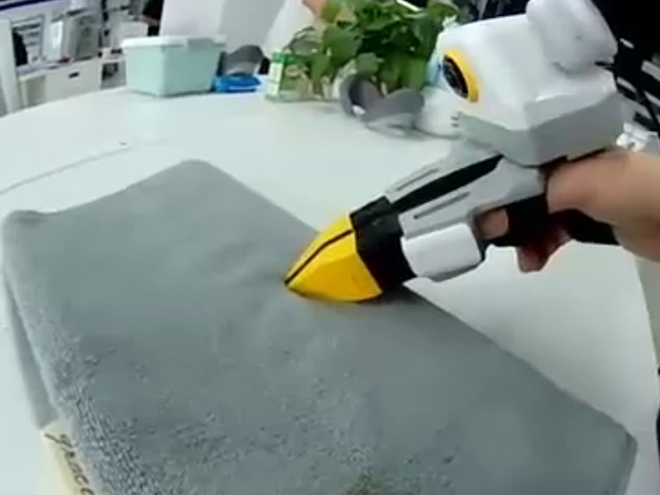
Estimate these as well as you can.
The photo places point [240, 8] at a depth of 2.714m.
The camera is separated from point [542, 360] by 0.198m.
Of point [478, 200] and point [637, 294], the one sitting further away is point [637, 294].
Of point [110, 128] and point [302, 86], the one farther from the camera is point [302, 86].
